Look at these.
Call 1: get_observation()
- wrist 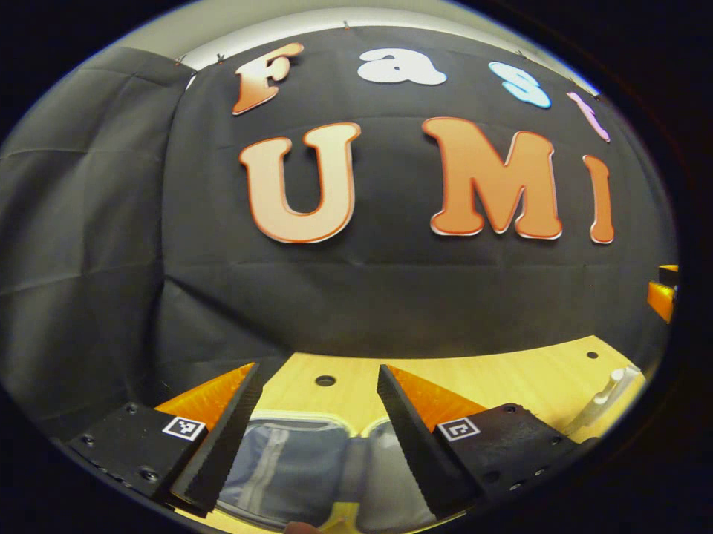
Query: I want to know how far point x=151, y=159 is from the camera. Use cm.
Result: 47.0 centimeters.
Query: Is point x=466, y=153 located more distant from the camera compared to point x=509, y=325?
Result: Nope.
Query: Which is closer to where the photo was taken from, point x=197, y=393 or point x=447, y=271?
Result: Point x=197, y=393.
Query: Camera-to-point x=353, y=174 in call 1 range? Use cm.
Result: 52.9 centimeters.
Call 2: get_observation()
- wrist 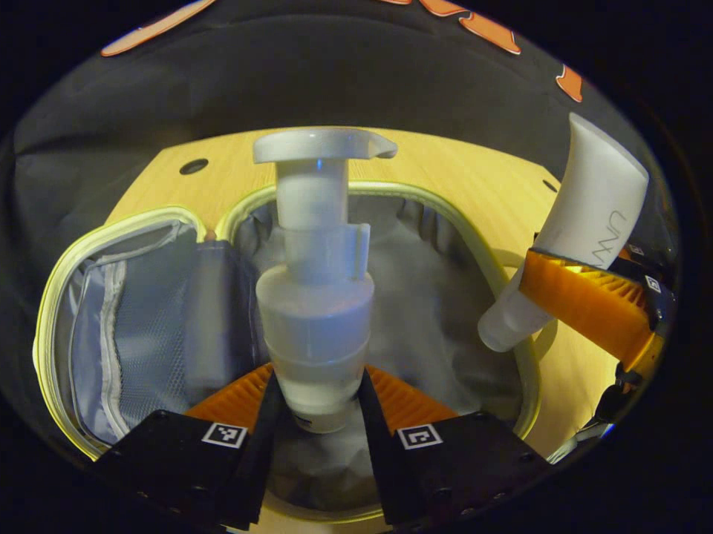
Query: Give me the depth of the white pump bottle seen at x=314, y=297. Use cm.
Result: 8.4 centimeters.
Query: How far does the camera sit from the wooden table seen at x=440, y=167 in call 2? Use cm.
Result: 40.5 centimeters.
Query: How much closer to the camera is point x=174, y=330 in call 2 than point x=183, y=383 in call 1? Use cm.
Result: 43.3 centimeters.
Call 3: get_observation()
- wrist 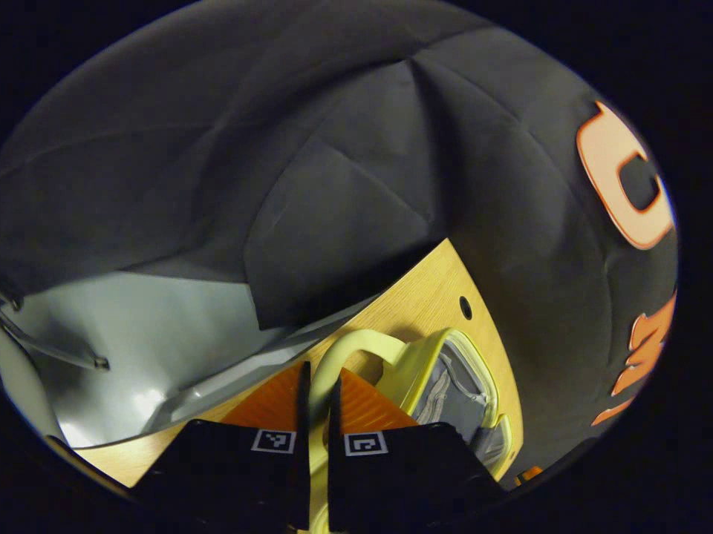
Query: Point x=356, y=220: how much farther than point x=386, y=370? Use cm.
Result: 41.7 centimeters.
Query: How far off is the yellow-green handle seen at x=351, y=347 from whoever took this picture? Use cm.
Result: 15.4 centimeters.
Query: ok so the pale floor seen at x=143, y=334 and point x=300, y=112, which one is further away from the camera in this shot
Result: The pale floor seen at x=143, y=334.
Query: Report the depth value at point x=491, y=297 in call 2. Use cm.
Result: 18.4 centimeters.
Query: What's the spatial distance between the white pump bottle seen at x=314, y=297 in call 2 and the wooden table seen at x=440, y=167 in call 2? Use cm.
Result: 43.6 centimeters.
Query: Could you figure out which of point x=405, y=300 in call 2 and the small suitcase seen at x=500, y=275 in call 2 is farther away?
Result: Point x=405, y=300 in call 2.
